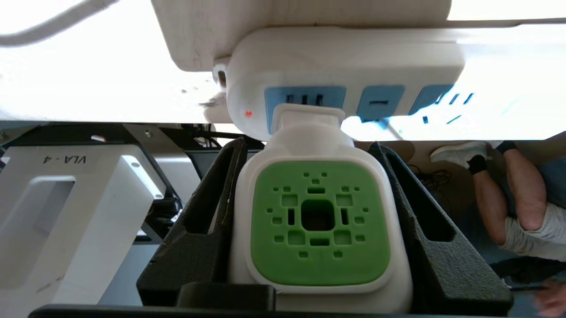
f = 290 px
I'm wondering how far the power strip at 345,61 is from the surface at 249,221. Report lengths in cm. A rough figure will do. 9 cm.
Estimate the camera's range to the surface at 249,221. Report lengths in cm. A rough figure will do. 8 cm.
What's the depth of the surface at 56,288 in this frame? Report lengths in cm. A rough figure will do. 31 cm.
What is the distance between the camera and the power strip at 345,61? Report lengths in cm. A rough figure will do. 14 cm.
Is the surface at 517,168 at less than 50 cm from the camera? No.
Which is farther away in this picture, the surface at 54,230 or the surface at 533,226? The surface at 533,226.
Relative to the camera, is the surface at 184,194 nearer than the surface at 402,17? No.
